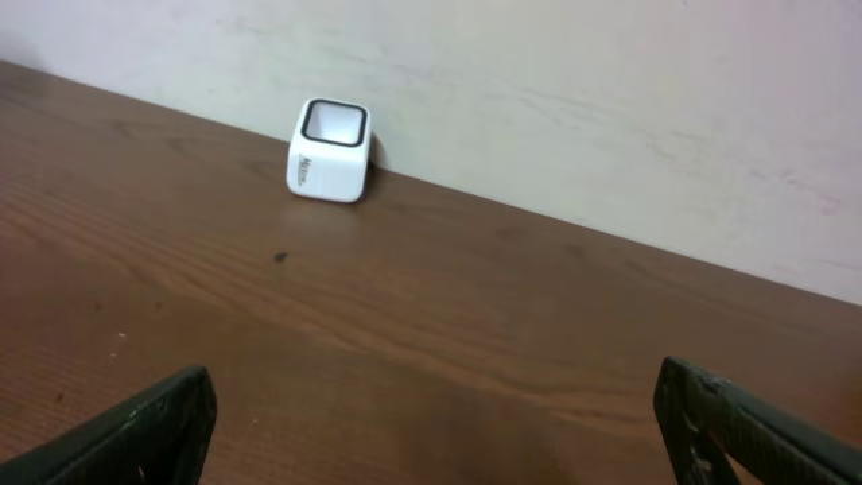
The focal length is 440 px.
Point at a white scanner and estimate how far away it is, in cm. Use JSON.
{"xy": [330, 142], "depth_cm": 49.8}
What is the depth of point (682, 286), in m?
0.520
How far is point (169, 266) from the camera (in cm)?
36.3
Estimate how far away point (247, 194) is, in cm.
49.0
